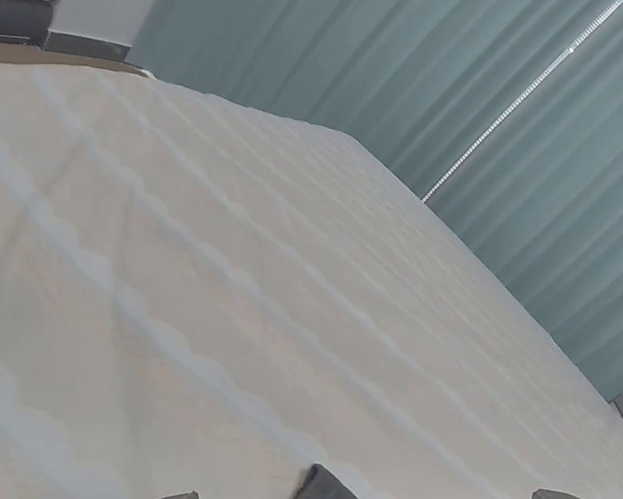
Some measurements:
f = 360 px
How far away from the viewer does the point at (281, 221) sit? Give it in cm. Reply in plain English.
The point at (281, 221) has a depth from the camera of 34.8 cm.
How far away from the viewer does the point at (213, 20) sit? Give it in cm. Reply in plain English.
The point at (213, 20) has a depth from the camera of 154.1 cm.
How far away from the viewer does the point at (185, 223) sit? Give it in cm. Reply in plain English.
The point at (185, 223) has a depth from the camera of 25.1 cm.
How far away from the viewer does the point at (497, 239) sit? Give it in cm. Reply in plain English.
The point at (497, 239) has a depth from the camera of 127.8 cm.
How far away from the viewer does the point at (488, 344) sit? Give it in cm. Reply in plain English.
The point at (488, 344) has a depth from the camera of 47.3 cm.
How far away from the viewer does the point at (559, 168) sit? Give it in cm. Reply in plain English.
The point at (559, 168) has a depth from the camera of 114.6 cm.
